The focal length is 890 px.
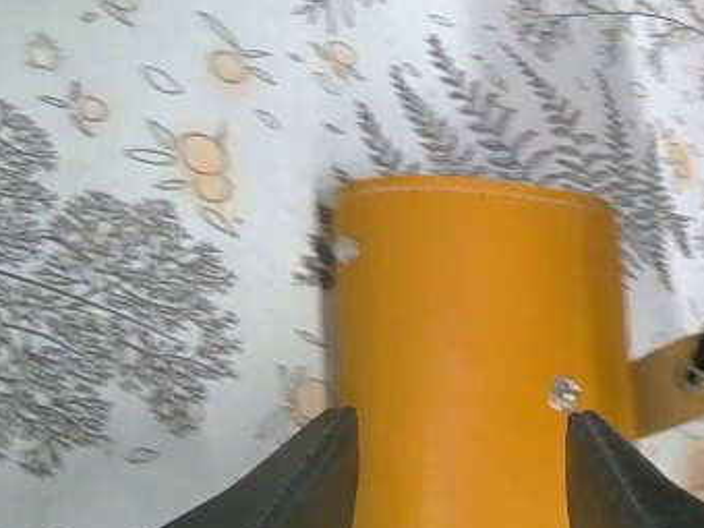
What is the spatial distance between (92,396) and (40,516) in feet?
0.078

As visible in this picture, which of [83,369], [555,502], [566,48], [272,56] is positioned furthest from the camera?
[566,48]

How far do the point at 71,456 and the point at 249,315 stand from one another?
0.047 meters

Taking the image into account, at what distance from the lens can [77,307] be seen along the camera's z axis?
18.1 centimetres

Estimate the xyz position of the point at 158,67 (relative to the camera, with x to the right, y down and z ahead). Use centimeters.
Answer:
(-4.1, -4.3, 20.5)

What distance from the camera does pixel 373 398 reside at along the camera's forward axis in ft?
0.643

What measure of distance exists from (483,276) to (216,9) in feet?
0.289

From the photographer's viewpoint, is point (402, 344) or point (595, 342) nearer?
point (402, 344)

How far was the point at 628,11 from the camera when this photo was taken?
0.314 metres

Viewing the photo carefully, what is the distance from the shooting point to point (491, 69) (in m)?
0.265

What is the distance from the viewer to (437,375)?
0.642ft

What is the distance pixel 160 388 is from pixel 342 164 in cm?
7.4

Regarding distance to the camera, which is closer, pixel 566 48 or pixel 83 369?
pixel 83 369

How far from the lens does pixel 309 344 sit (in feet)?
0.676

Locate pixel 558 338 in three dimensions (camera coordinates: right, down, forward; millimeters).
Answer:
(50, 18, 210)

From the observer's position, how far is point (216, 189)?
0.205m

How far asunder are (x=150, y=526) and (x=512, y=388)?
83mm

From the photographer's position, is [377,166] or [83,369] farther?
[377,166]

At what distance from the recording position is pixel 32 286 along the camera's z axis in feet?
0.582

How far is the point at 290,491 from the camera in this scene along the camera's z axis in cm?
10.6

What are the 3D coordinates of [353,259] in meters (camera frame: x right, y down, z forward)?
(0.001, -0.001, 0.207)

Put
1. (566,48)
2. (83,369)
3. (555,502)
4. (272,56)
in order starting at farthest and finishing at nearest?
(566,48), (272,56), (555,502), (83,369)

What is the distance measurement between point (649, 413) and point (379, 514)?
84mm
